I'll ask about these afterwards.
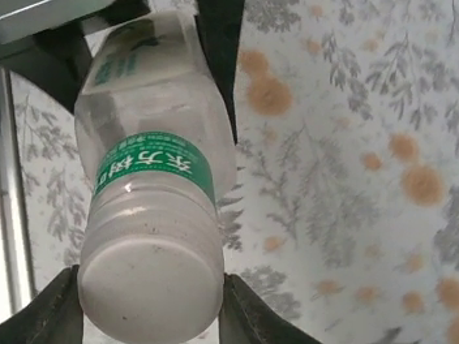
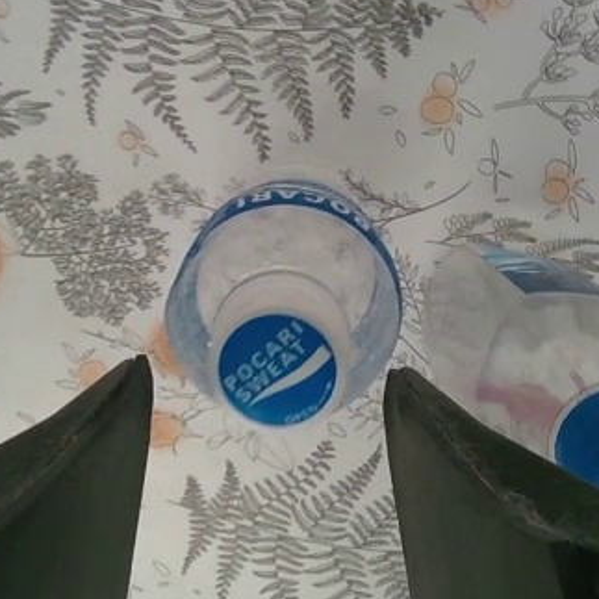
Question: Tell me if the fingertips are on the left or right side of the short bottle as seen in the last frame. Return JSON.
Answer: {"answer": "left"}

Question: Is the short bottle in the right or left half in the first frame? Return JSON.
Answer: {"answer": "left"}

